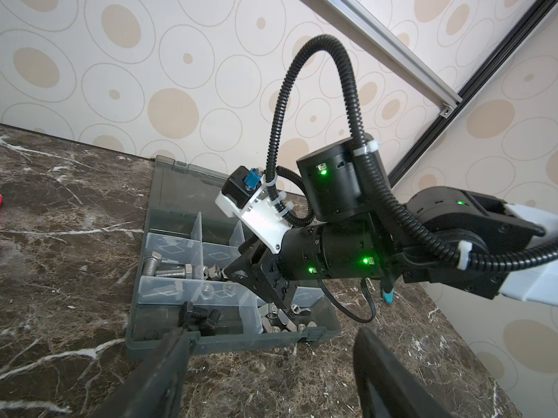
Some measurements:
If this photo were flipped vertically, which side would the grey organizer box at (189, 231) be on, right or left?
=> left
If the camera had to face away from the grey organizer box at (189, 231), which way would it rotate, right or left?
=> right
